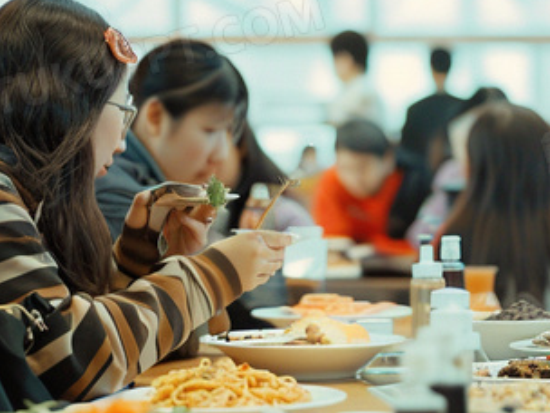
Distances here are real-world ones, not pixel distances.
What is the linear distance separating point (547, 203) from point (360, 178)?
3000 mm

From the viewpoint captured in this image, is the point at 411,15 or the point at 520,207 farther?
the point at 411,15

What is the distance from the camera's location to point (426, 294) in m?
2.44

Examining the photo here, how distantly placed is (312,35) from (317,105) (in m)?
0.80

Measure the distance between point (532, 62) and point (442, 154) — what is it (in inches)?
304

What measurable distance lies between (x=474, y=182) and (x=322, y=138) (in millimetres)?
11246

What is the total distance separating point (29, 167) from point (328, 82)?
12835 millimetres

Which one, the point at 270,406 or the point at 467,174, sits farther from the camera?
the point at 467,174

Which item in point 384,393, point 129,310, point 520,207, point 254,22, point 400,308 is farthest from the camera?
point 254,22

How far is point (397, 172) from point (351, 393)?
4976 mm

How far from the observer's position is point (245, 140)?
16.4 feet

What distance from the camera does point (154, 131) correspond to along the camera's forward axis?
3.82 m

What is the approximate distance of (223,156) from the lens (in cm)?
386

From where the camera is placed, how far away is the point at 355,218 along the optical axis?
7.04m

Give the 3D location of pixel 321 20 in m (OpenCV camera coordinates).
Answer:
(0.52, -2.08, 14.84)

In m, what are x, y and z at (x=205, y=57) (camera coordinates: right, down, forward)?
(-0.19, -0.41, 3.68)

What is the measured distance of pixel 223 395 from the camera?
170 centimetres

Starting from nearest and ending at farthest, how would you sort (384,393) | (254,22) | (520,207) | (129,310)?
(384,393) → (129,310) → (520,207) → (254,22)

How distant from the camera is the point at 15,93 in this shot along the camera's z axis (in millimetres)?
2472

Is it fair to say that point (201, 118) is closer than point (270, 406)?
No

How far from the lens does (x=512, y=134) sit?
12.9ft

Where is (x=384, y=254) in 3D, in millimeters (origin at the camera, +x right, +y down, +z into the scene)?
(468, 205, 5615)

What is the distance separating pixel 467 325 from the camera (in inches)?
76.4
